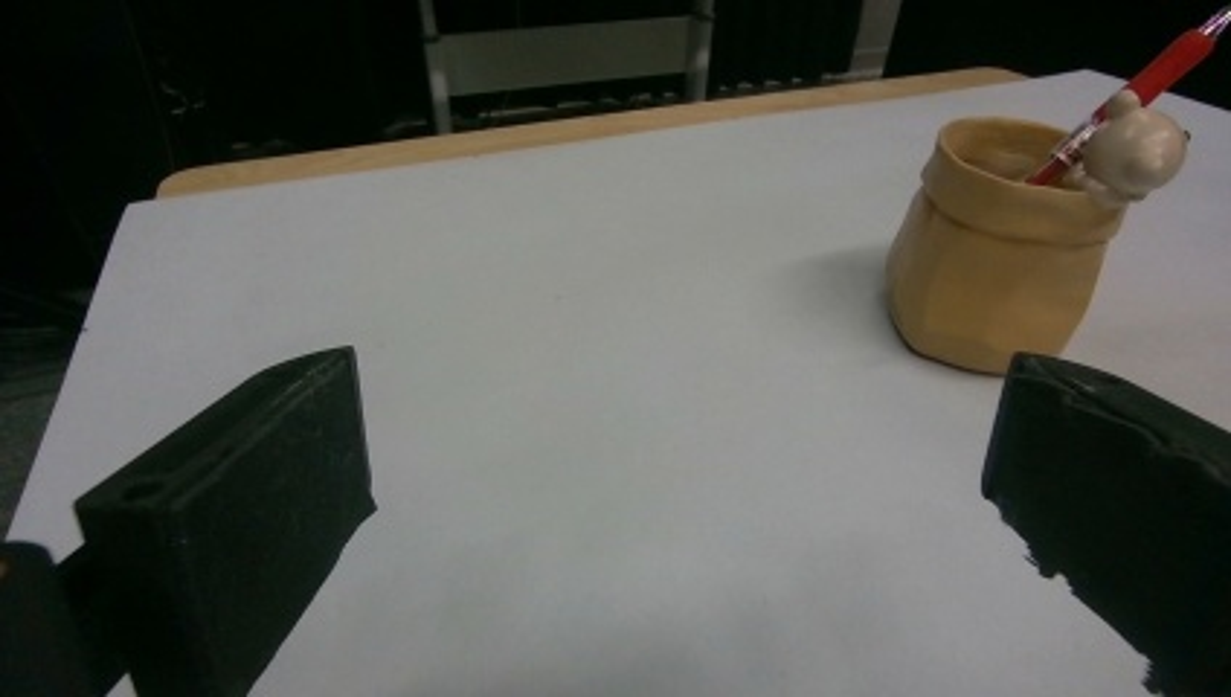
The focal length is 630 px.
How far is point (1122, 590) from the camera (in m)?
0.068
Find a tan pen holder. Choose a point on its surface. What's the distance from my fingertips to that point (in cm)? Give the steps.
Where the fingertips would meet: at (669, 391), depth ≈ 11.4 cm
Tan pen holder: at (1003, 239), depth ≈ 22.4 cm
Ahead = object depth - fingertip depth = 22.4 - 11.4 = 11.0 cm
Right of the fingertips ≈ 12.9 cm
Down from the fingertips ≈ -4.7 cm
Straight-line distance = √(ahead² + right² + down²) = √(11.0² + 12.9² + (-4.7)²) = 17.6 cm
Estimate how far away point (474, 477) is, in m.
0.214
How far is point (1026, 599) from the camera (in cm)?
18.2
